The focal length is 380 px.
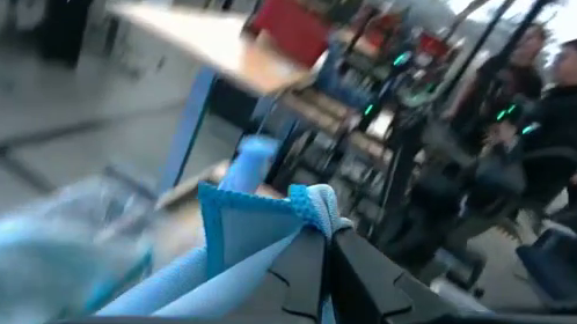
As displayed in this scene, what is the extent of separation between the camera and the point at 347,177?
2.909 meters

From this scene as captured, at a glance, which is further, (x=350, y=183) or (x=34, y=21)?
(x=34, y=21)

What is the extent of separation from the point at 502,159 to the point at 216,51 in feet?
4.601

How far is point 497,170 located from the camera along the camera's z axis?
0.477 m

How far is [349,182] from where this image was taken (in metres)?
2.924

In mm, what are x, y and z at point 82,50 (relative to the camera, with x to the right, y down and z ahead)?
(-1924, -1044, 3562)

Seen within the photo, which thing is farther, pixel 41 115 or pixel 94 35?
pixel 94 35

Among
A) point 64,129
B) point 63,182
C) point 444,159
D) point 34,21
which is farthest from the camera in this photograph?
point 34,21

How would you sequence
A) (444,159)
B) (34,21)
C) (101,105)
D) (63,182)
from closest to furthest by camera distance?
(444,159) → (63,182) → (101,105) → (34,21)

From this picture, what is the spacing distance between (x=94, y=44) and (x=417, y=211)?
153.25 inches

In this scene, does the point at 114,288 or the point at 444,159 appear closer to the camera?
the point at 114,288

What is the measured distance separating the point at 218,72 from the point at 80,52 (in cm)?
266.2

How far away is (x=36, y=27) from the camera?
134.39 inches

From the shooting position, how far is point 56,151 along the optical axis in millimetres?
2197

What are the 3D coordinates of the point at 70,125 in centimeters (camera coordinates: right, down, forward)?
(-142.9, -23.7, 247.3)

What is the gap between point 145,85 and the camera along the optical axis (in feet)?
11.629

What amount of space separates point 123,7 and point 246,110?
5.270 ft

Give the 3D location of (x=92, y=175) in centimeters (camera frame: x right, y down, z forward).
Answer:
(-111.5, 7.7, 213.5)

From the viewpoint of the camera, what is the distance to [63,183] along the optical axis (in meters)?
1.982

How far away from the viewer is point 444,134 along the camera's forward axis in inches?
26.33

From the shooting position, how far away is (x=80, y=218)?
18.36 inches

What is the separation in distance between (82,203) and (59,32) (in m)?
3.269

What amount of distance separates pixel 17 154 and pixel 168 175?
32.62 inches
